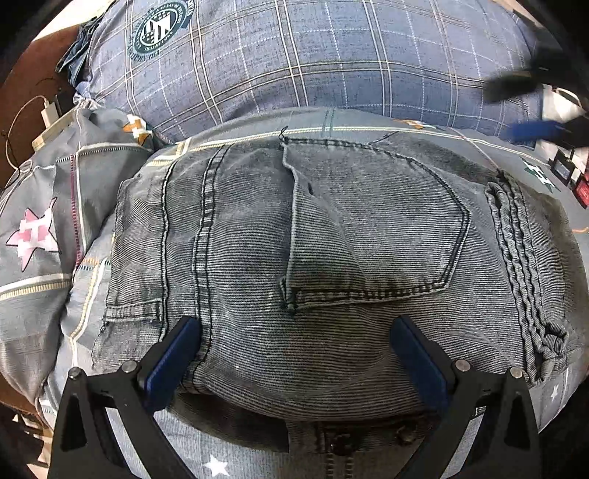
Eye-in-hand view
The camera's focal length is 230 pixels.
Question: Work out how far point (352, 203) is from the camera's viewpoint.
Answer: 12.3 cm

Question: Farther one, point (389, 367) or point (464, 199)?
Answer: point (464, 199)

Question: what is distance of point (323, 317) to the camera
Answer: 9.7 cm

Question: How far into the scene is point (363, 239), counting from the camera?
Answer: 11.5 cm

